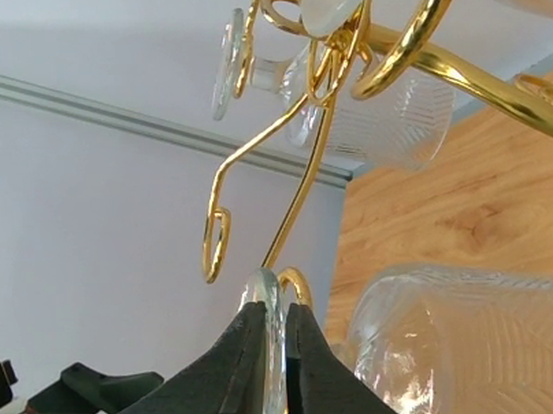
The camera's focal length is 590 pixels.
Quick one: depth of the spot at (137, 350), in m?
Its depth is about 0.983 m.
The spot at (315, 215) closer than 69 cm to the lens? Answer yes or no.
no
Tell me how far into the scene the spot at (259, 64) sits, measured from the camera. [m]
Looks like 0.298 m.
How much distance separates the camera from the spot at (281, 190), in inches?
About 43.5 in from the camera.
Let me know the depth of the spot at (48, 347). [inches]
I'd estimate 37.3 in.
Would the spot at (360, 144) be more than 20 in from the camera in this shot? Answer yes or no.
no
